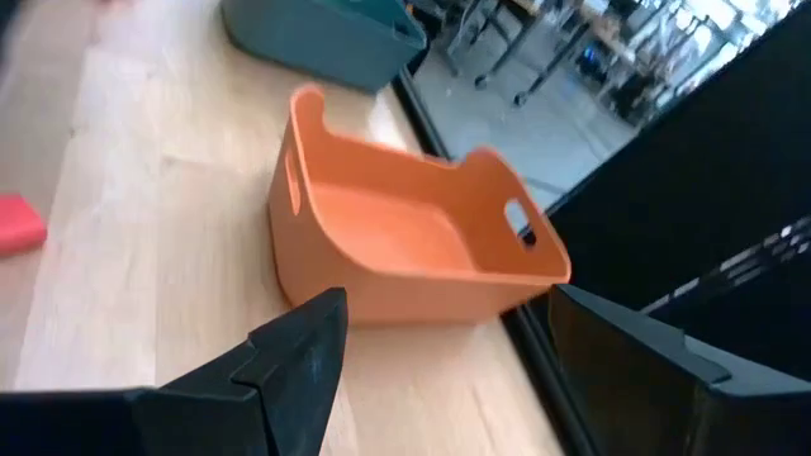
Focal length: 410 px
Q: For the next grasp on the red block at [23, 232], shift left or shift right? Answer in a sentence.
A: From the hand's current position, the red block at [23, 232] is to the left.
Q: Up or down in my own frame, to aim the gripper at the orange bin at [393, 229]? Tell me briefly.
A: Move the gripper down.
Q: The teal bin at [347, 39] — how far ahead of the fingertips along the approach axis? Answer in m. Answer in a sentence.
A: Moving straight along its axis, the tool tip reaches the level of the teal bin at [347, 39] after 0.34 meters.
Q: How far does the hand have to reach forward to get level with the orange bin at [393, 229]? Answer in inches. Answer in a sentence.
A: Projected onto the approach axis, the distance from the fingertips to the orange bin at [393, 229] comes to 9 inches.
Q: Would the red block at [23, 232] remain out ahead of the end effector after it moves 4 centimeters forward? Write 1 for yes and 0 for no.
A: 1
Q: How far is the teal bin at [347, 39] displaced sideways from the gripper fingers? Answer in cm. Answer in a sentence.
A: The sideways correction needed to align the end effector with the teal bin at [347, 39] is 7 centimeters to the left.
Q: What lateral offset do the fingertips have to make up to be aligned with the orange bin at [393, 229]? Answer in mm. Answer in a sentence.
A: The left/right gap between the gripper fingers and the orange bin at [393, 229] measures 23 millimeters to the left.
